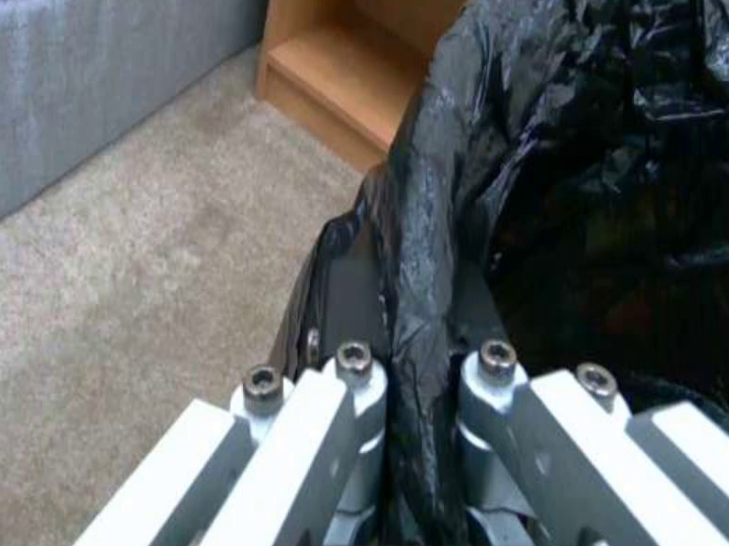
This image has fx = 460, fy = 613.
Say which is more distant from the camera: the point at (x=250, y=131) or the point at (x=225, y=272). point at (x=250, y=131)
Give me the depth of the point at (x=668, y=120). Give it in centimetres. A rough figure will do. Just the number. 17
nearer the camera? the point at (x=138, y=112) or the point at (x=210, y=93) point at (x=138, y=112)
